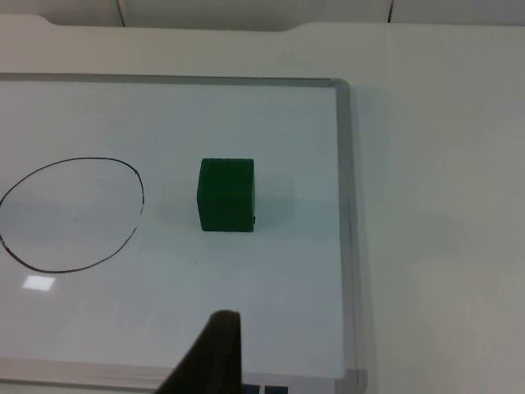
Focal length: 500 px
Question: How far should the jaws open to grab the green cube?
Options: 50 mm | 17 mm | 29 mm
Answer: 50 mm

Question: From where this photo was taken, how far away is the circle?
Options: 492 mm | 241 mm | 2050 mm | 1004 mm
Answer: 492 mm

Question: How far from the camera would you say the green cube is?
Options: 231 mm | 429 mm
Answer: 429 mm

